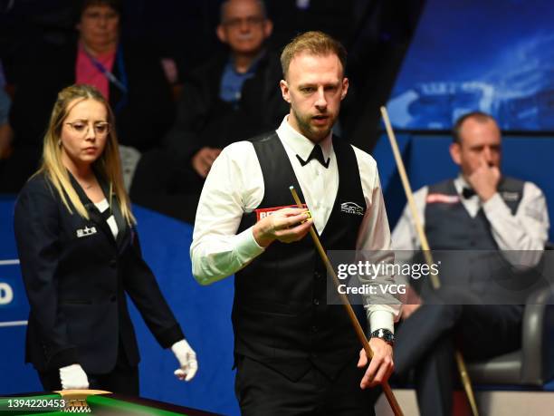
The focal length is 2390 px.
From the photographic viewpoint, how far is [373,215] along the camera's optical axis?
20.0ft

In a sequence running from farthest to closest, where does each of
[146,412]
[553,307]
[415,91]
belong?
[415,91] → [553,307] → [146,412]

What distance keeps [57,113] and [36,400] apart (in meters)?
1.75

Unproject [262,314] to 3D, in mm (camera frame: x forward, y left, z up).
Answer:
(5883, 35, -261)

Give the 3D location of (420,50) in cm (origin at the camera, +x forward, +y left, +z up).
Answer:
(1216, -73, 80)

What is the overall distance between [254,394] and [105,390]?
148 centimetres

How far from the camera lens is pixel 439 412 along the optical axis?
830 centimetres

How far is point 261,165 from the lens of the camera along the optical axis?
5887 millimetres

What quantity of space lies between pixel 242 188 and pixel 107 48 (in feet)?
16.6

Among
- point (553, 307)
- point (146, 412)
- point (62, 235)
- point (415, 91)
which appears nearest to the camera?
point (146, 412)

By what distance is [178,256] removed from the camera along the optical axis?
966cm

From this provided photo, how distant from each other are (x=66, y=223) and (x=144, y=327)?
2.54 meters

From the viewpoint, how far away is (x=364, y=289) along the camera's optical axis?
6094mm

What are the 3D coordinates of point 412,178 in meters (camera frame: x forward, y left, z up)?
(11.04, -0.63, 0.14)

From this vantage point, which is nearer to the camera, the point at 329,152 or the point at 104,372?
the point at 329,152

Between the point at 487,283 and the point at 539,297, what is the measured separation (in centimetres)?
46

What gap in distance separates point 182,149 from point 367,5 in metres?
1.70

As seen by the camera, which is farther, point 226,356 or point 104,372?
point 226,356

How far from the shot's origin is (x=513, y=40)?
474 inches

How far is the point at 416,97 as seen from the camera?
11.7 metres

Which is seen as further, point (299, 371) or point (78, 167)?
point (78, 167)

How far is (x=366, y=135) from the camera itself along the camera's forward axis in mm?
11141

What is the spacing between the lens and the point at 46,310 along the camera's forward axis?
693cm
